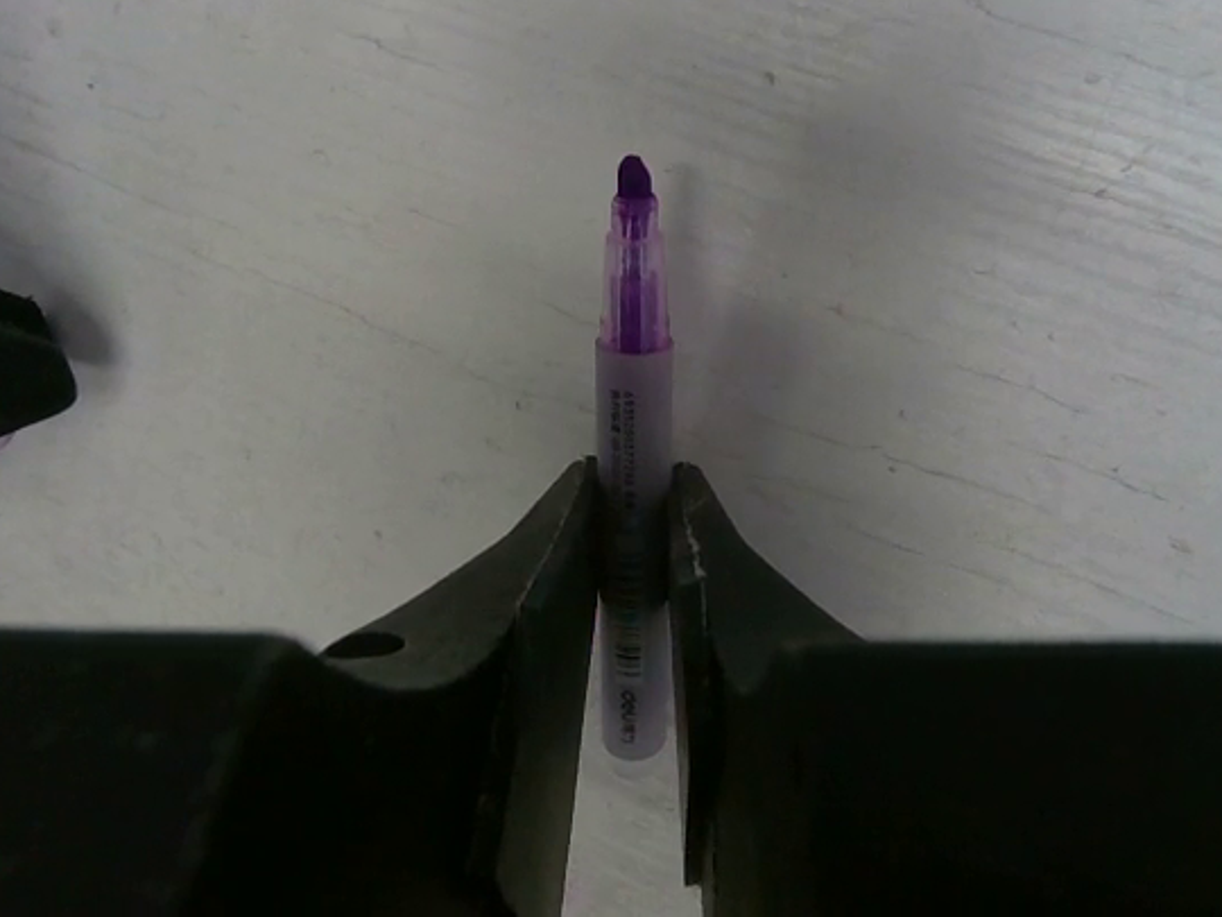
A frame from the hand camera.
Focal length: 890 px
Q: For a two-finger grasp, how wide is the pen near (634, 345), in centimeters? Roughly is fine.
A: The pen near (634, 345): about 1 centimeter.
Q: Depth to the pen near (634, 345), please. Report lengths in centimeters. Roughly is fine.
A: I'd say 12 centimeters.
